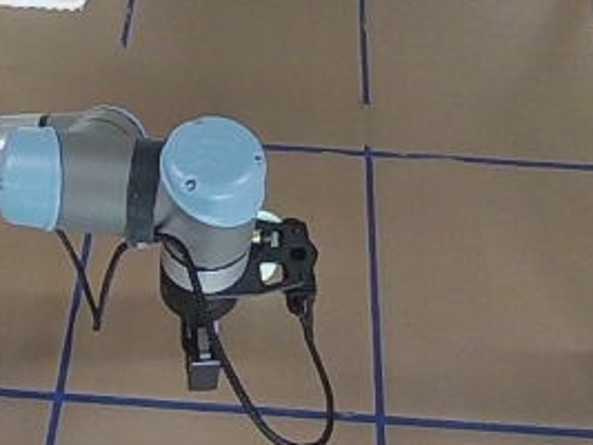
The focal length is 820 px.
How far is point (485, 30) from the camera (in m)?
1.395
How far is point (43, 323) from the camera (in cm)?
108.1
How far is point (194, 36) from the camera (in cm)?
138.1
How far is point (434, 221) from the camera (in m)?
1.173
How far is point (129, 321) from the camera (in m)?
1.081
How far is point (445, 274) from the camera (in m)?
1.119
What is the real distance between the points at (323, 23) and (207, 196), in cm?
89.8
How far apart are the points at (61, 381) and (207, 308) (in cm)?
41.0
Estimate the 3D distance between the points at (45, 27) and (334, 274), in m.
0.649
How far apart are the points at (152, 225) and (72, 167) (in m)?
0.071
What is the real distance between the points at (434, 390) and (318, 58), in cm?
56.7
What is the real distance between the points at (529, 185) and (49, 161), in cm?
85.4
